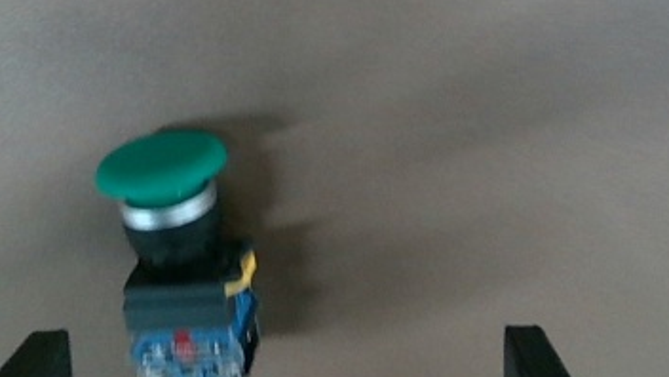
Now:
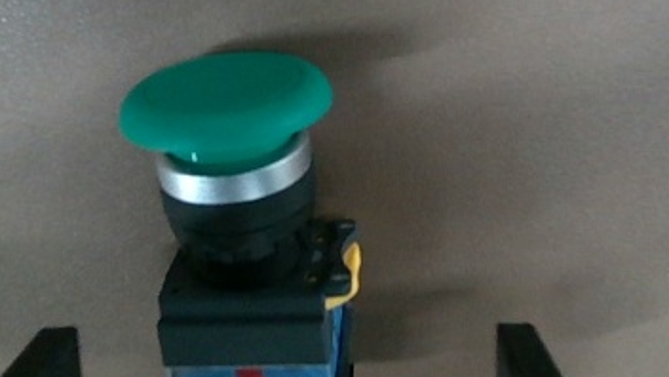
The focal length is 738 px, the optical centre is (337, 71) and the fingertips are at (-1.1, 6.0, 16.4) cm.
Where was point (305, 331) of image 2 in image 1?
[215, 308]
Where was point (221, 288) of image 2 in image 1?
[163, 282]
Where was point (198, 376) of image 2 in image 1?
[150, 338]
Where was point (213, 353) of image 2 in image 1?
[159, 324]
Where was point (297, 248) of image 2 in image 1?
[209, 254]
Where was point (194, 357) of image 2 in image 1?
[147, 326]
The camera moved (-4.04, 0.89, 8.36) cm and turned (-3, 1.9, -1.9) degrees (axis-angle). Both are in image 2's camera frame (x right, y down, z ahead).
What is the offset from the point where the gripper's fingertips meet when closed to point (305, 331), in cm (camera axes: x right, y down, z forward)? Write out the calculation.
Same point in image 1: (215, 308)
Lens distortion: small
Corrected for the turn = (215, 308) rotated by (3, -1.9, 1.9) degrees = (185, 263)
Shift in x = 185 - 305 = -120 px
Pixels from centre = 185 - 337 = -152 px
Depth = (focal length * move right - pixels from centre * move ahead) / shift = (738 * (-4.04) - (-152) * 8.36) / (-120) = (-2981.52 - (-1270.72)) / (-120) = -1710.8 / (-120) = 14.3 cm
Right of the camera = (x - centre x) * depth / focal length = (305 - 337) * 14.3 / 738 = -0.6 cm
Down from the camera = (y - centre y) * depth / focal length = (331 - 71) * 14.3 / 738 = 5.0 cm
Offset = (right, down, depth) - fingertips = (-0.6, 5.0, 14.3) - (-1.1, 6.0, 16.4) = (0.5, -1.0, -2.1) cm
Would the fingertips close on that exact spot? maybe
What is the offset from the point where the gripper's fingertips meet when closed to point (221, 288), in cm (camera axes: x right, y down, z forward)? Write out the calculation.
Same point in image 1: (163, 282)
Lens distortion: small
Corrected for the turn = (163, 282) rotated by (3, -1.9, 1.9) degrees = (133, 236)
Shift in x = 133 - 221 = -88 px
Pixels from centre = 133 - 337 = -204 px
Depth = (focal length * move right - pixels from centre * move ahead) / shift = (738 * (-4.04) - (-204) * 8.36) / (-88) = (-2981.52 - (-1705.44)) / (-88) = -1276.08 / (-88) = 14.5 cm
Right of the camera = (x - centre x) * depth / focal length = (221 - 337) * 14.5 / 738 = -2.3 cm
Down from the camera = (y - centre y) * depth / focal length = (288 - 71) * 14.5 / 738 = 4.3 cm
Offset = (right, down, depth) - fingertips = (-2.3, 4.3, 14.5) - (-1.1, 6.0, 16.4) = (-1.2, -1.7, -1.9) cm
Would the fingertips close on that exact spot? no
